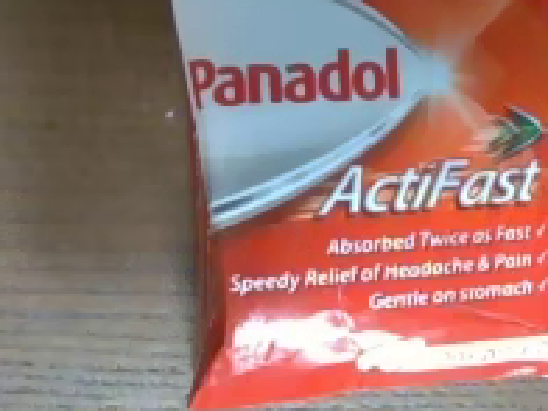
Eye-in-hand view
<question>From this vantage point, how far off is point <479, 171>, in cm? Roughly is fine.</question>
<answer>Approximately 15 cm.</answer>
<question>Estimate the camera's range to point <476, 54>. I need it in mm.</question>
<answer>154 mm, roughly.</answer>
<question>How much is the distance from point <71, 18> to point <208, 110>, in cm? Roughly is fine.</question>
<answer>Straight line: 5 cm.</answer>
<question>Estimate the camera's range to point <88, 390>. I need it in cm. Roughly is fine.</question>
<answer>It's 19 cm away.</answer>
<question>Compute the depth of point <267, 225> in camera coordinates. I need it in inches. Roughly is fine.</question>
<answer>Maybe 6 in.</answer>
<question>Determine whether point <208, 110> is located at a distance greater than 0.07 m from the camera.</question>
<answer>Yep</answer>
